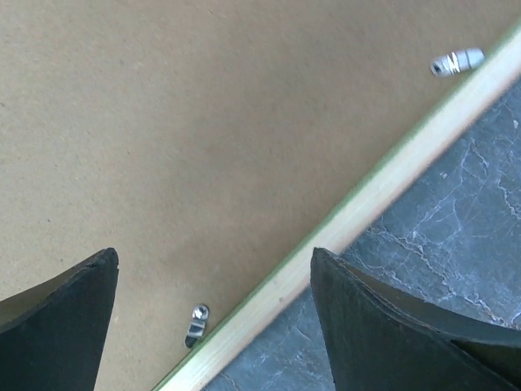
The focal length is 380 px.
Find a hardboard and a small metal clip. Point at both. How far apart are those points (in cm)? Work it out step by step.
Hardboard: pixel (162, 129), depth: about 19.2 cm
Small metal clip: pixel (200, 312), depth: about 20.0 cm
Offset in the image plane: about 9.7 cm
Depth offset = 20.0 - 19.2 = 0.8 cm
Distance = sqrt(offset in the image plane^2 + depth offset^2) = sqrt(9.7^2 + 0.8^2) = 9.7 cm
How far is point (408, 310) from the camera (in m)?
0.084
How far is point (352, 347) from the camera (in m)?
0.103
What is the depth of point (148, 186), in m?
0.196
